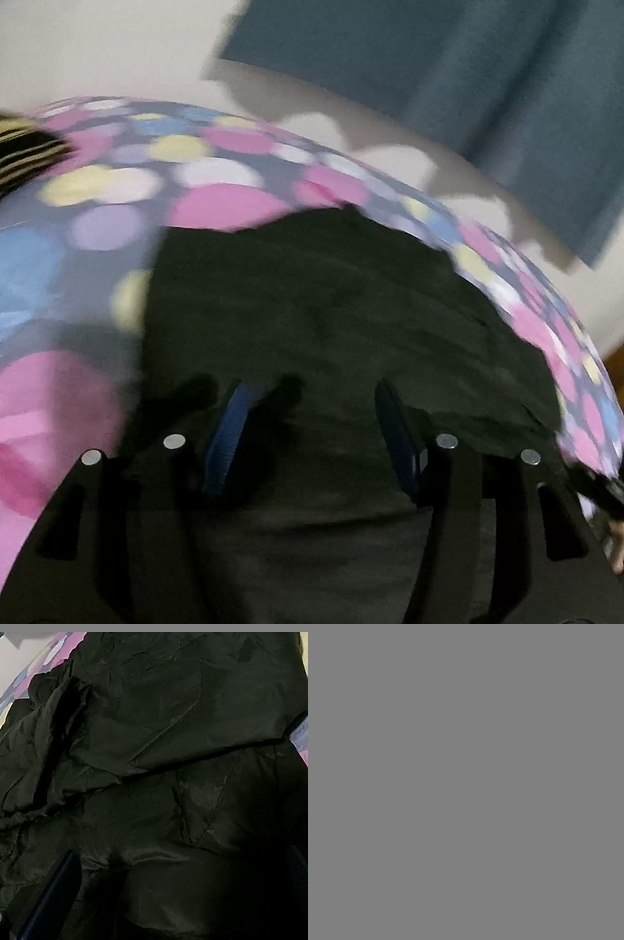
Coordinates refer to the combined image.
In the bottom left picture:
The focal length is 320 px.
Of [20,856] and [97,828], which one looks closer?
[97,828]

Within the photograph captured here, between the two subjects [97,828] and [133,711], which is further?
[133,711]

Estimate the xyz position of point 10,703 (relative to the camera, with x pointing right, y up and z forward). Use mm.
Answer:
(-370, 203, 723)

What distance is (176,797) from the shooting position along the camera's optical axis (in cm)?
13.9

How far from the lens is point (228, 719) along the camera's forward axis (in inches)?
5.23

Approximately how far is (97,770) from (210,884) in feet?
0.329

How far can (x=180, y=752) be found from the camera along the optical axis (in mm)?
143

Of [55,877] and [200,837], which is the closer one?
[55,877]

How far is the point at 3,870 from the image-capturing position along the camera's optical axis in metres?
0.222

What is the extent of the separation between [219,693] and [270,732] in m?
0.039

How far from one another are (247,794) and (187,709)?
6.0cm

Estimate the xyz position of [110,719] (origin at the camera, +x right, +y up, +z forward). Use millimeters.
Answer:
(-28, 42, 199)

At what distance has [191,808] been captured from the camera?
5.16 inches

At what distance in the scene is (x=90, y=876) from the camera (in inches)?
5.86

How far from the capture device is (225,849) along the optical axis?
11.4cm

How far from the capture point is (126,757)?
0.167 meters

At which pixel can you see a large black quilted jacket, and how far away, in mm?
(179, 714), 157 mm

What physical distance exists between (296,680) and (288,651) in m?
0.020
